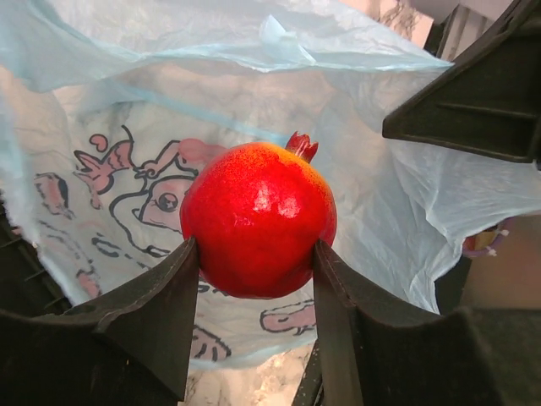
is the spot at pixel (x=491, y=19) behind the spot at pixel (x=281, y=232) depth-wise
yep

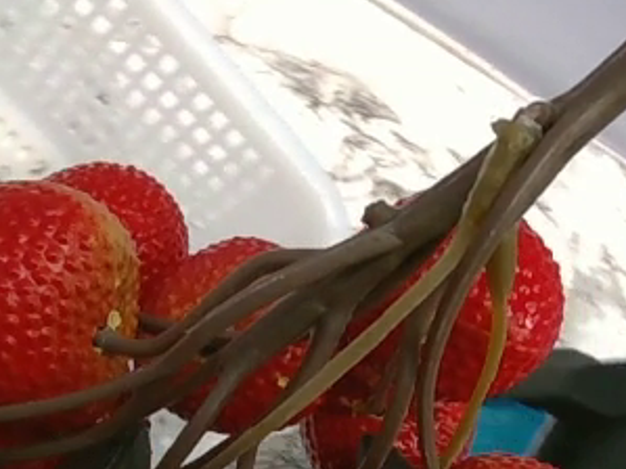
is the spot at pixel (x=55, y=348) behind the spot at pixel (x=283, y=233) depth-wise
nope

